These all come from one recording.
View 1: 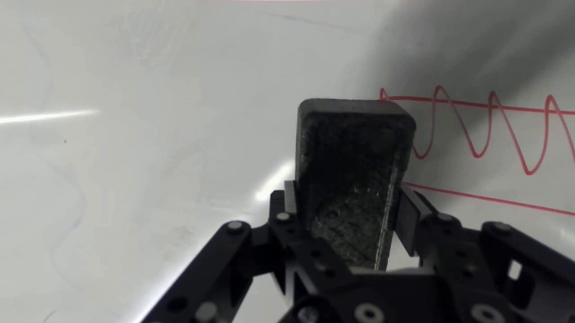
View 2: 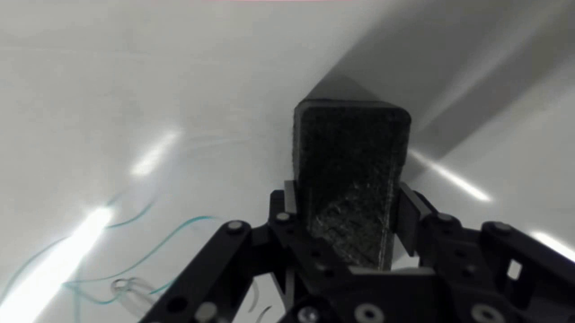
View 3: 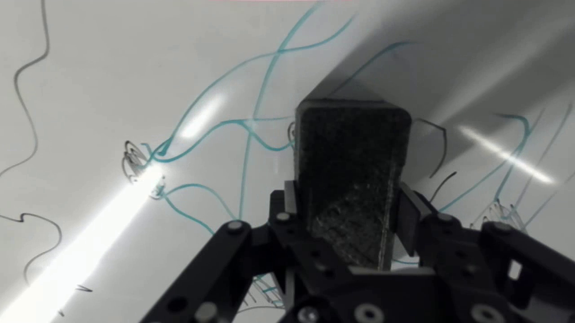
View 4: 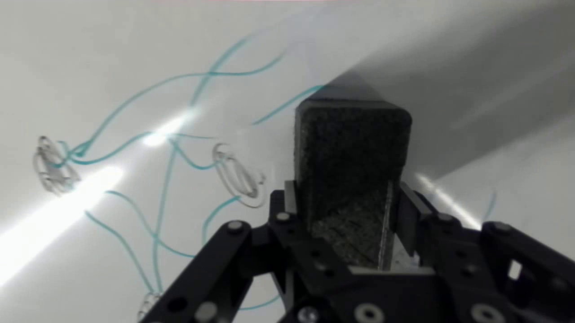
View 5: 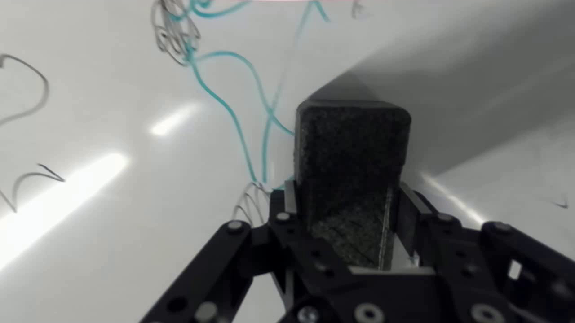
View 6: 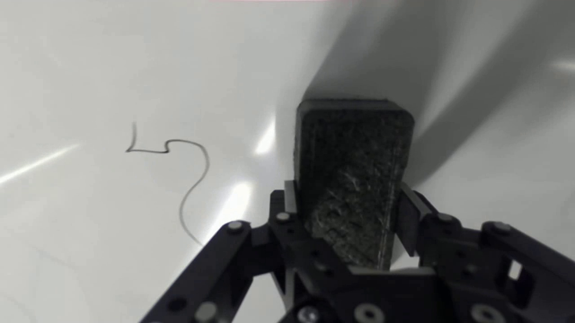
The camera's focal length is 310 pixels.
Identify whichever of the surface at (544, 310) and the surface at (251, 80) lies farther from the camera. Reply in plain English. Looks like the surface at (251, 80).
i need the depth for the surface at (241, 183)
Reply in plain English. About 17.5 cm.
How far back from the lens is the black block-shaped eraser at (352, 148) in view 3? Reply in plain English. Roughly 13.7 cm from the viewpoint.
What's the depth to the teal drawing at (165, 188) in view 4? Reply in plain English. About 17.5 cm.
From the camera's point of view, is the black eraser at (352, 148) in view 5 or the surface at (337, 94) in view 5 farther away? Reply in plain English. Farther: the surface at (337, 94) in view 5
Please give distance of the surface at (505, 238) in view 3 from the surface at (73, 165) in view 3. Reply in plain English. 21.5 cm or so.
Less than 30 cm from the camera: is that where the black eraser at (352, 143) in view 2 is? yep
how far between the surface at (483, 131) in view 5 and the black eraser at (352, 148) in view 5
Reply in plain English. I'd say 8.9 cm.
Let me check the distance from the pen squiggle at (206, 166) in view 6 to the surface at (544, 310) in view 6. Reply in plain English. approx 15.4 cm
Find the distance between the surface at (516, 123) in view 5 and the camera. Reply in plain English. About 17.2 cm.
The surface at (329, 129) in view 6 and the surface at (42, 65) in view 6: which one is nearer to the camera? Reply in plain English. I'd say the surface at (329, 129) in view 6.
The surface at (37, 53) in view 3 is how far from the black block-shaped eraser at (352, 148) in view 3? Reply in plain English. Around 16.1 cm, point to point.
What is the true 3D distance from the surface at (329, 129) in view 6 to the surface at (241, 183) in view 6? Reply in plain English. I get 6.7 cm.
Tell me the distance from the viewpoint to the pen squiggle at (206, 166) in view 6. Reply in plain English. Maybe 17.4 cm.
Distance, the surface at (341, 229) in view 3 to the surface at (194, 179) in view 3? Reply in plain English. 8.9 cm
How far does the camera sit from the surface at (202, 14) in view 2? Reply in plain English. 13.9 cm.
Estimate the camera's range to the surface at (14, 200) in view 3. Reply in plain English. About 19.1 cm.
